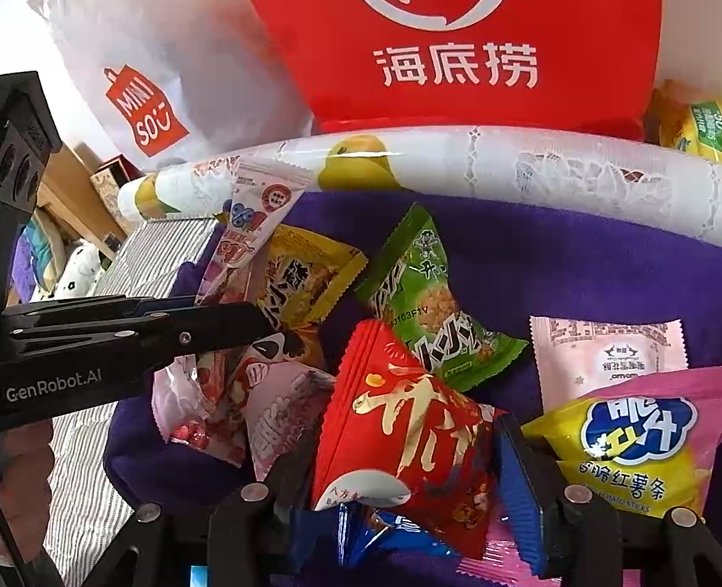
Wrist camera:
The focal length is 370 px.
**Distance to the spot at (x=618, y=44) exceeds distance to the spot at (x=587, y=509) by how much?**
58 millimetres

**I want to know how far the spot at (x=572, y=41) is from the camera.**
128 millimetres

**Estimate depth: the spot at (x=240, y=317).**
154 millimetres

